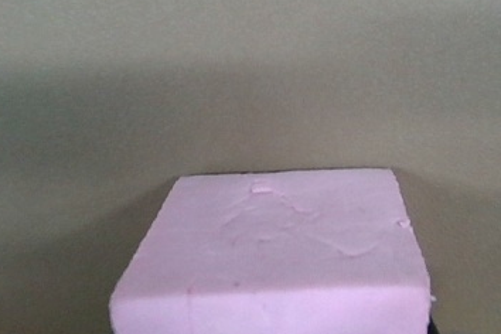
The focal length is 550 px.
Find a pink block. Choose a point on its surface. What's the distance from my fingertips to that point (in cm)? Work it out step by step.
Where the fingertips would meet: pixel (287, 296), depth ≈ 16.4 cm
Pink block: pixel (271, 303), depth ≈ 10.3 cm
Forward = object depth - fingertip depth = 10.3 - 16.4 = -6.1 cm
Right of the fingertips ≈ 0.1 cm
Down from the fingertips ≈ -2.1 cm
Straight-line distance = sqrt(forward^2 + right^2 + down^2) = sqrt((-6.1)^2 + 0.1^2 + (-2.1)^2) = 6.5 cm
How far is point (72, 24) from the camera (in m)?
0.157
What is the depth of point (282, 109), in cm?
16.3
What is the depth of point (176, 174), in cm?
16.6
